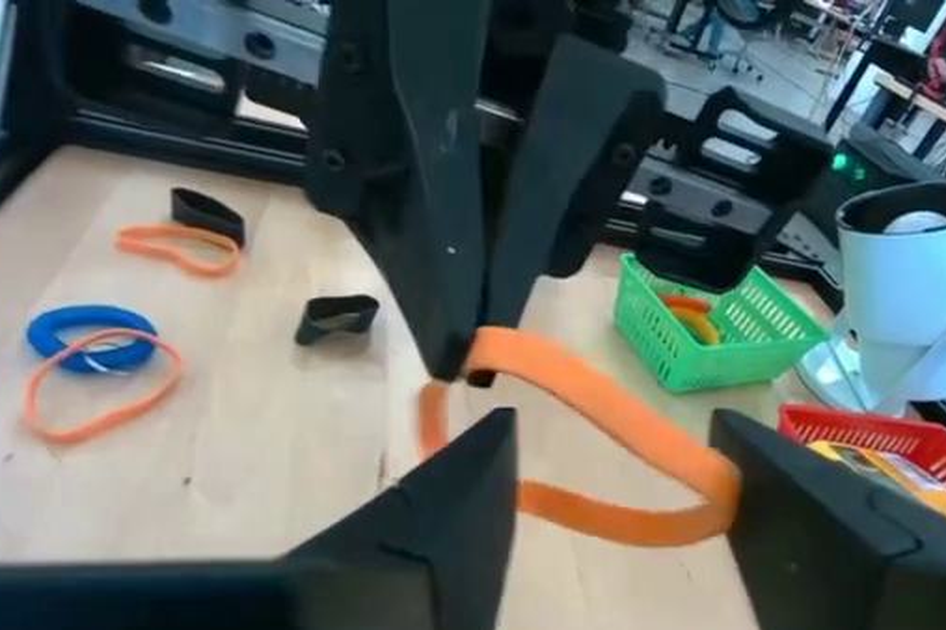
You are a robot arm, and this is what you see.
If you use the small green plastic basket seen at (751, 360) as a reference, is the red basket seen at (922, 440) on the left or the right in the photo?
Answer:
Right.
Should the robot move its gripper left or right to get away from the blue strip?
Answer:
Right.
gripper goes 20cm forward, fingertips past the red basket seen at (922, 440)? (Y/N)
Answer:
N.
Which way, closer to the camera or farther from it, must the small green plastic basket seen at (751, 360) be carried to arrive at the blue strip?
Answer:
Closer.
